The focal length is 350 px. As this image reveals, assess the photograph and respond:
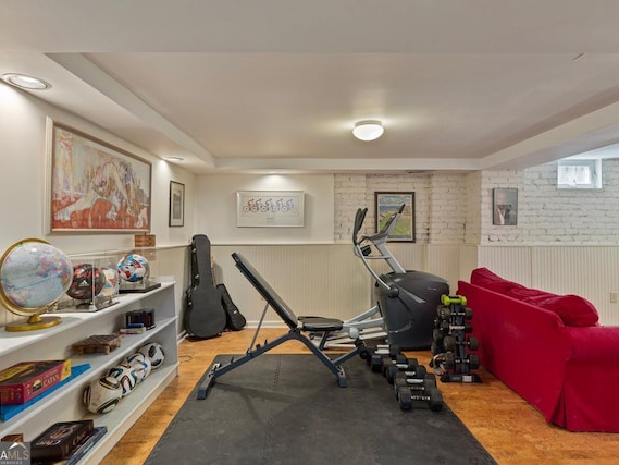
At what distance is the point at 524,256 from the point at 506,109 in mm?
2522

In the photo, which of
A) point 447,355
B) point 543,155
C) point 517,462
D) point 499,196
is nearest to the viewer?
point 517,462

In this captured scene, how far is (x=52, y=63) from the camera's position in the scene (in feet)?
5.52

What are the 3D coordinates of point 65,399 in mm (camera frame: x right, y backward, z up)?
(-1518, -2197, -1036)

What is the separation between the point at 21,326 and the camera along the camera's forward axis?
166 centimetres

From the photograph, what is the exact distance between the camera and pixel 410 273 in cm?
406

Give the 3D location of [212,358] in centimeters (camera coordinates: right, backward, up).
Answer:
(-101, -370, -132)

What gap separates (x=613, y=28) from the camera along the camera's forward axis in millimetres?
1435

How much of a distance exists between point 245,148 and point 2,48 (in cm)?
259

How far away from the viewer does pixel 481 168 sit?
4.53 meters

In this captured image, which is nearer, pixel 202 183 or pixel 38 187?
pixel 38 187

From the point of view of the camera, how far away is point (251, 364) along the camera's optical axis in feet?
11.6

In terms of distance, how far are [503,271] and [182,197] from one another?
4228 mm

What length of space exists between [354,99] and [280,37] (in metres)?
1.15

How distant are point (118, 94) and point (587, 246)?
5460 mm

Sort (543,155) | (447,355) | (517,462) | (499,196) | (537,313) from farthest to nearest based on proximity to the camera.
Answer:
(499,196) > (543,155) > (447,355) > (537,313) > (517,462)

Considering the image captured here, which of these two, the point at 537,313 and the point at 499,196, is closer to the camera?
the point at 537,313

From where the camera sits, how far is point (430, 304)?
394cm

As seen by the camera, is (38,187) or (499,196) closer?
(38,187)

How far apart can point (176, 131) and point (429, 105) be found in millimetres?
2180

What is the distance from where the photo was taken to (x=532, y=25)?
1410 millimetres

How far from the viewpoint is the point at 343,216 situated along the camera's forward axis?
514cm

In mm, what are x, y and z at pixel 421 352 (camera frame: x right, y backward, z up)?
(1255, -3953, -1338)
